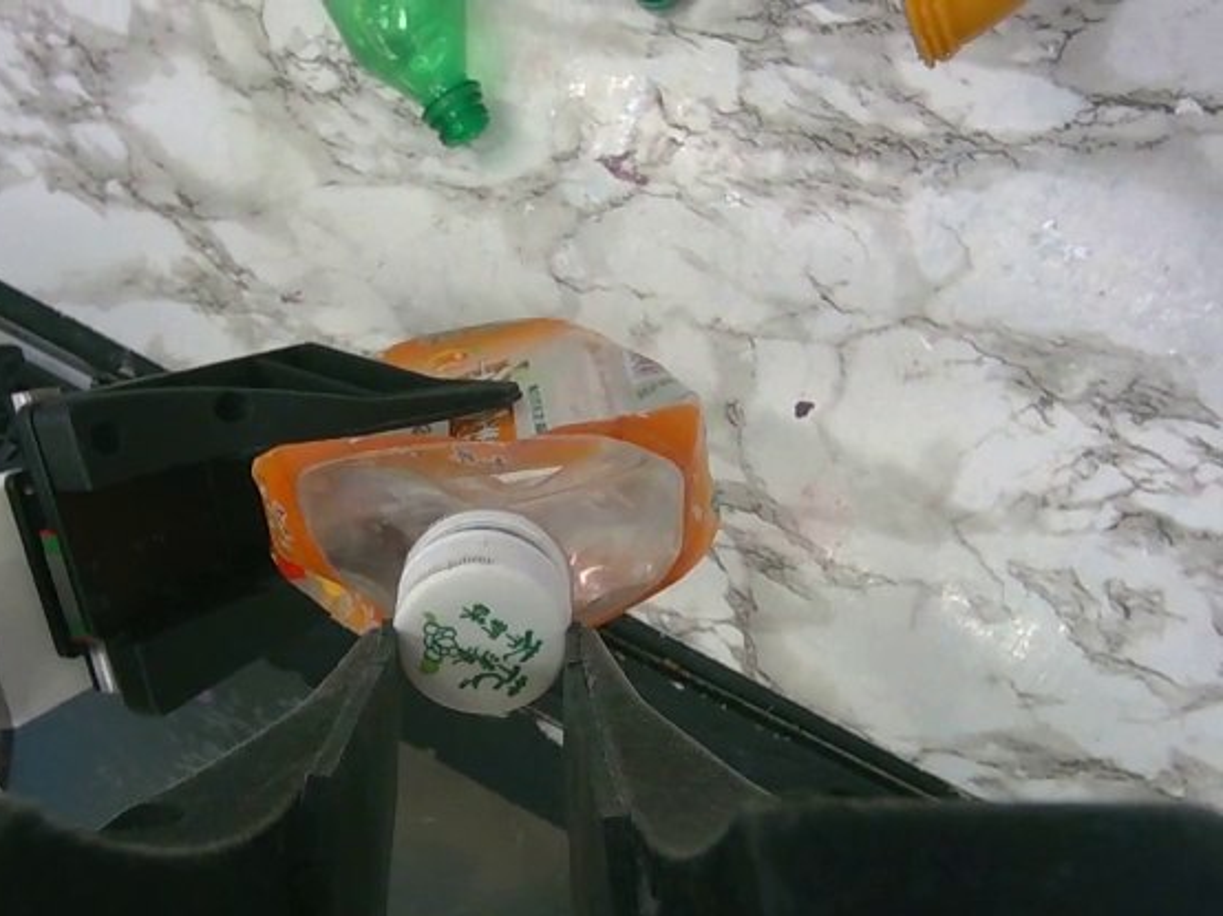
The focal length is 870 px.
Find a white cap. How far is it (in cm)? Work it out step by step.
Location: (484, 583)
Endpoints: (470, 712), (496, 511)
Span in pixels = √((496 - 470)² + (712 - 511)²) = 203 px
True span ≈ 3.5 cm
Depth = focal length · true span / span in pixels = 870 · 3.5 / 203 = 15.0 cm
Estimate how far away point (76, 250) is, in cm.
54.7
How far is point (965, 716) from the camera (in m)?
0.43
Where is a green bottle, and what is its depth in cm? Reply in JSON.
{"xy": [411, 43], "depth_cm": 39.6}
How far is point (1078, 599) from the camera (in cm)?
40.3
